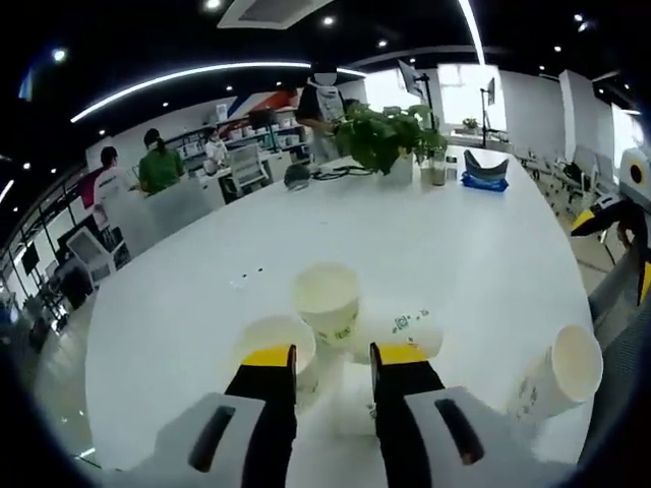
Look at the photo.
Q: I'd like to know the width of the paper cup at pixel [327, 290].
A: It measures about 6.1 centimeters.
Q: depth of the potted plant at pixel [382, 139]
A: Looks like 58.1 centimeters.
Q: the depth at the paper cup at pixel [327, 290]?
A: It's 20.8 centimeters away.
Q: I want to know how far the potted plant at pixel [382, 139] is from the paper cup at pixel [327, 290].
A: roughly 54.3 centimeters
